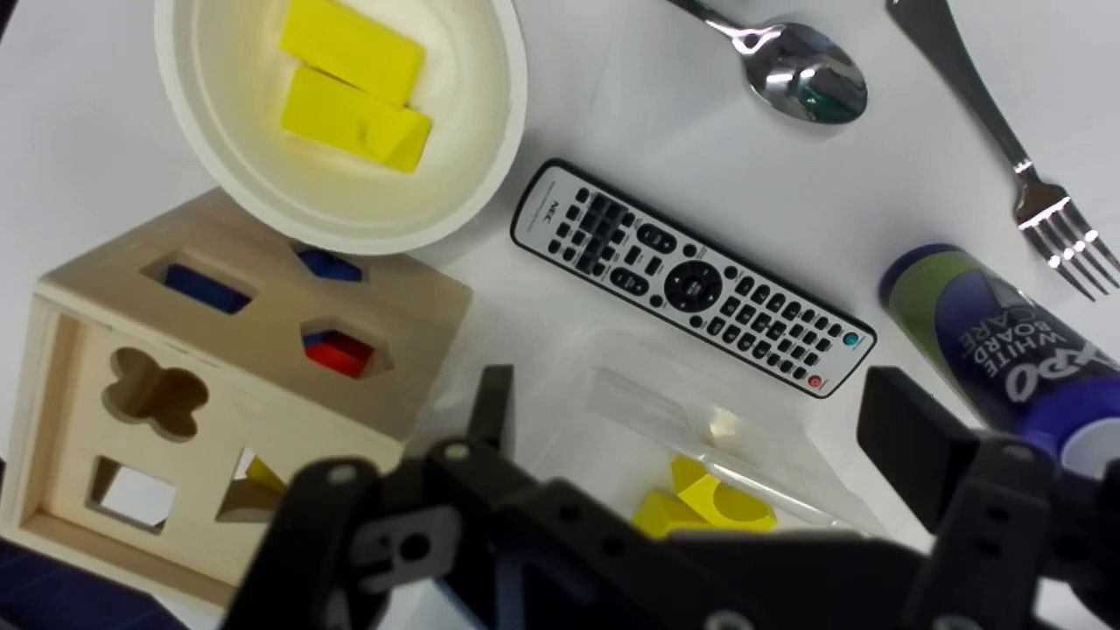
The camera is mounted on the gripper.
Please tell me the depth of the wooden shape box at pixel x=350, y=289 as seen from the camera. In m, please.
About 0.308 meters.
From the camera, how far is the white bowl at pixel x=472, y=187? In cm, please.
About 28.5 centimeters.
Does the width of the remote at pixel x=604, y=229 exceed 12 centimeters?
No.
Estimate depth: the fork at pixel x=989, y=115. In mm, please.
About 306 millimeters.
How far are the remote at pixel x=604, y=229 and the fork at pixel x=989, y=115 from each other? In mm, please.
About 190 millimeters.
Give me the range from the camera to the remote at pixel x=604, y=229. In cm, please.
About 32.5 centimeters.
